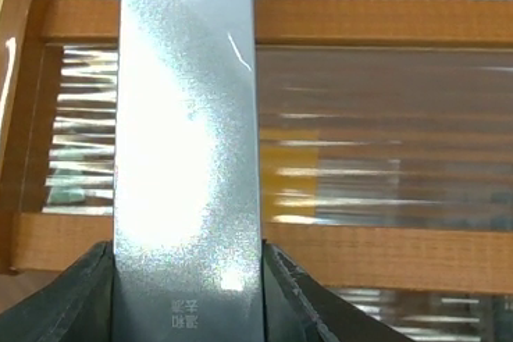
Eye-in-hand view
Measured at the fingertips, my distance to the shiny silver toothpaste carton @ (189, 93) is 1.7 inches.
